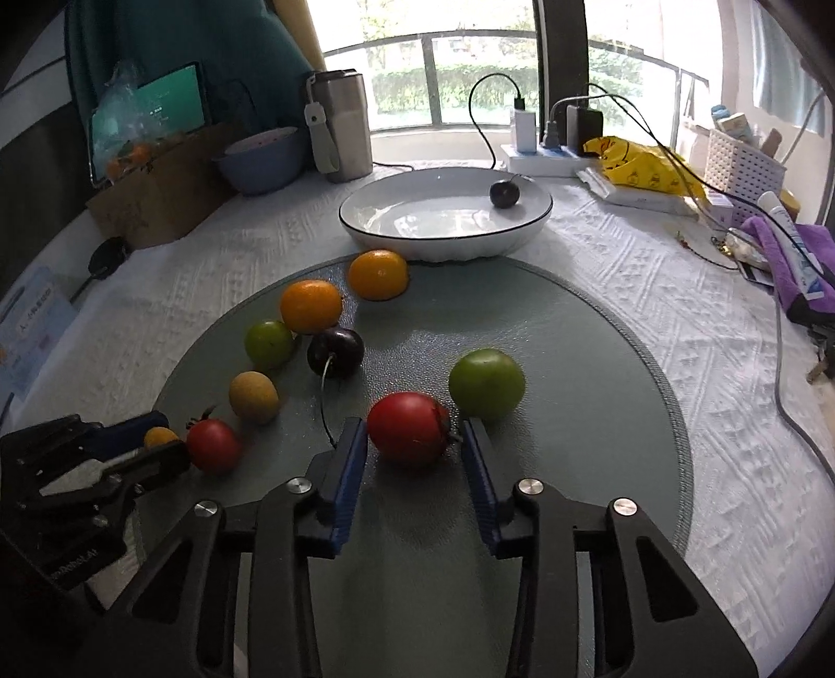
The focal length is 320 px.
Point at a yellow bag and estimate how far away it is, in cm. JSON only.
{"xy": [636, 166], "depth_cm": 23.8}
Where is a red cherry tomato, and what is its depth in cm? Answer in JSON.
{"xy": [407, 424], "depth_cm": 11.5}
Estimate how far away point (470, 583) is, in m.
0.09
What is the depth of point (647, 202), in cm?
25.7
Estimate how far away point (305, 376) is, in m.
0.17
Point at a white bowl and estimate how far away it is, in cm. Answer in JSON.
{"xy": [427, 215], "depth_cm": 27.5}
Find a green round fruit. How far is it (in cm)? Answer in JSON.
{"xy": [485, 382], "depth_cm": 12.2}
